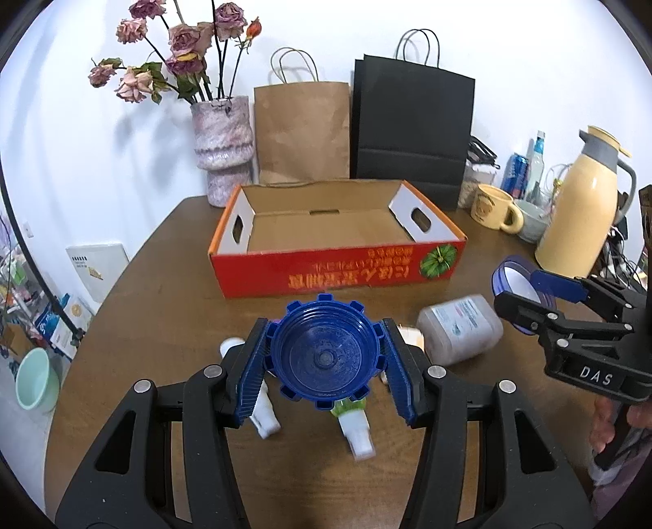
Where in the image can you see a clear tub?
[459, 334]

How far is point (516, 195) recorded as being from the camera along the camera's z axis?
1.900 ft

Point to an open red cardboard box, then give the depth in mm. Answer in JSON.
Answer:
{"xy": [338, 269], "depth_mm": 293}

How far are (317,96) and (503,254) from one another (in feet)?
1.590

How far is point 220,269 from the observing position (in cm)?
26.9

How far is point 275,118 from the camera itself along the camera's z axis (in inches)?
18.30

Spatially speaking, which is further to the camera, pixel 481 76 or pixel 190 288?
pixel 481 76

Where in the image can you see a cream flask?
(579, 212)

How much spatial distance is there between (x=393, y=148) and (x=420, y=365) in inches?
18.56

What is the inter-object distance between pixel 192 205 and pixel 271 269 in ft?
1.269

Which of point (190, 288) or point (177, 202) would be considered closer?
point (190, 288)

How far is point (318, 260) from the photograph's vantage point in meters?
0.280

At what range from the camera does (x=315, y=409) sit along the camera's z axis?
19.4 cm

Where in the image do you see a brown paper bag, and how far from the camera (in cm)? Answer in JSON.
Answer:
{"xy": [302, 130], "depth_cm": 47.3}

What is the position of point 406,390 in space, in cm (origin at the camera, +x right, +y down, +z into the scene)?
(2.6, 4.1, 6.8)

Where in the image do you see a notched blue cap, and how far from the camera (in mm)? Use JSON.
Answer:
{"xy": [324, 358], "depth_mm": 108}

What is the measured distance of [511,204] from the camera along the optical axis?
1.417ft

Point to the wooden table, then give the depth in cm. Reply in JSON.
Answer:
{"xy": [163, 265], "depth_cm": 35.2}

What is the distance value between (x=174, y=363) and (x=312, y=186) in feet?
1.217

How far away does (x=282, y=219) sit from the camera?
0.466 metres

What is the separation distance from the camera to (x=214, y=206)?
1.715 ft

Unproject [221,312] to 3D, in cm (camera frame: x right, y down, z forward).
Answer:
(-12.5, 6.7, 28.2)

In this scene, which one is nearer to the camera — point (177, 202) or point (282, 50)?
point (282, 50)
